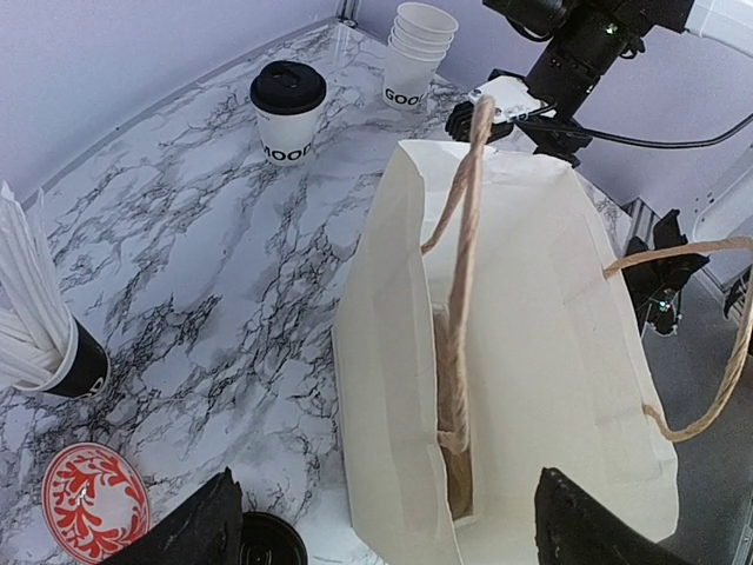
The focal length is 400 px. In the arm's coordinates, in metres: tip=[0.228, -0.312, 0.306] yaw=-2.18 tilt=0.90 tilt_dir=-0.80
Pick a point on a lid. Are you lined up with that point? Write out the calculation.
Lid: pixel (288, 88)
Where the gripper would land, going straight down: (319, 476)
Gap right in the picture ≈ -0.067 m
Gap up in the picture ≈ 0.385 m
Picture right, in the arm's axes = (cos(yaw), sin(yaw)) = (cos(-2.18), sin(-2.18)) = (-0.572, -0.820)
Picture up, in the arm's axes = (-sin(yaw), cos(yaw)) = (0.820, -0.572)
Move = gap right × picture right + gap up × picture up = -0.067 × (-0.572, -0.820) + 0.385 × (0.820, -0.572) = (0.354, -0.165) m
New position = tip + move = (0.228, -0.312) + (0.354, -0.165) = (0.582, -0.477) m
Distance to move = √(0.354² + (-0.165)²) = 0.391 m
Lined up (within 0.02 m)? 0.391 ≥ 0.02, so no
